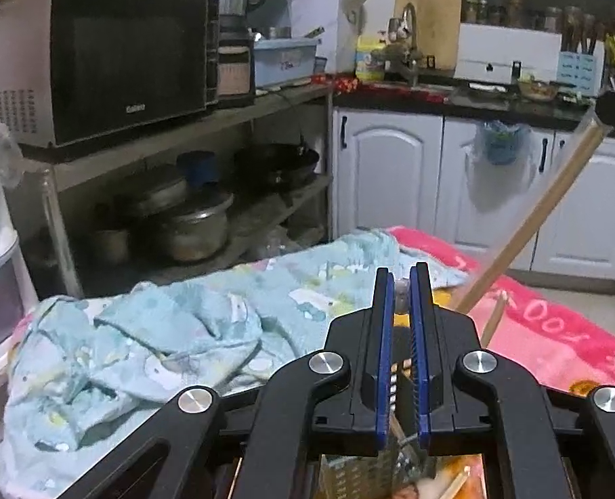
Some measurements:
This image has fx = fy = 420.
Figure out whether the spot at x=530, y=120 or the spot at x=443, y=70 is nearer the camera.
the spot at x=530, y=120

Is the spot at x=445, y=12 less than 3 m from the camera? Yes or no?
yes

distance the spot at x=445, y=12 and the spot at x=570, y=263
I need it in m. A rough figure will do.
about 1.3 m

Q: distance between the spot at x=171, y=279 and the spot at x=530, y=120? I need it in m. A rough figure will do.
about 1.2 m

